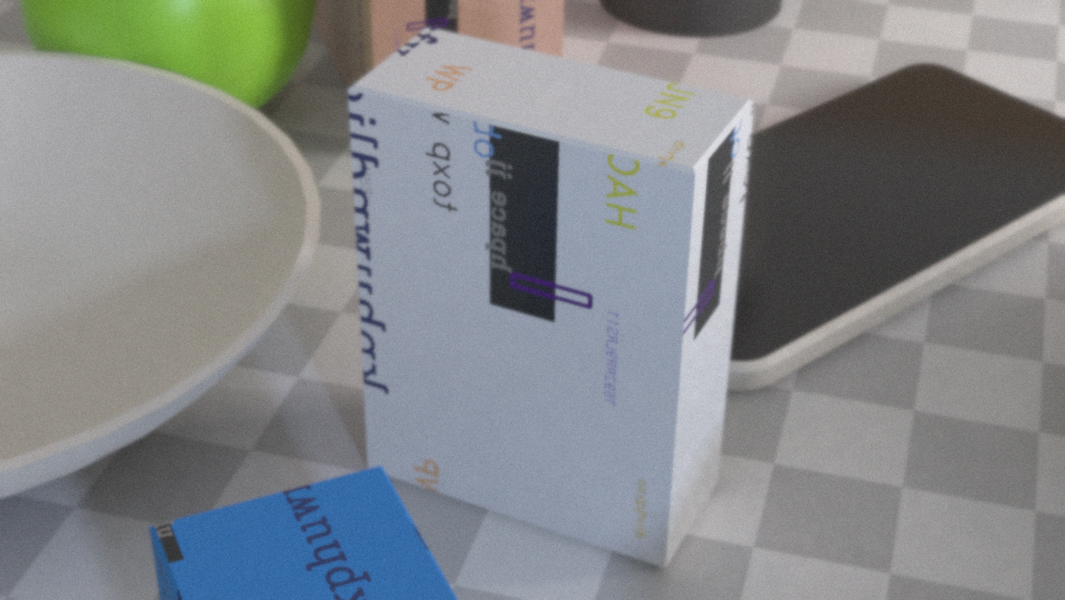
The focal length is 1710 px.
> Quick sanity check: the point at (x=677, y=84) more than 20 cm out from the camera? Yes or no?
yes
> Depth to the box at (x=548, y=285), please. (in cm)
31.1 cm
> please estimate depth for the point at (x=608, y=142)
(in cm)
29.2 cm
